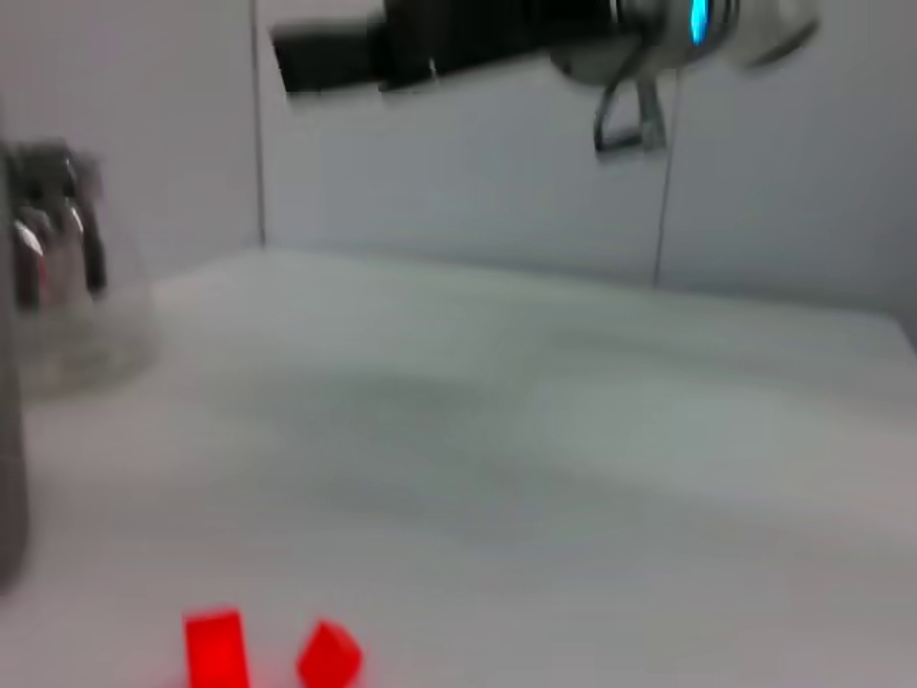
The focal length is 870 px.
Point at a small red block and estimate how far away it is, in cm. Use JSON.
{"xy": [215, 641], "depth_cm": 25.2}
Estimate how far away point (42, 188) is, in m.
0.45
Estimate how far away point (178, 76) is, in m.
0.73
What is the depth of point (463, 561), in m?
0.34
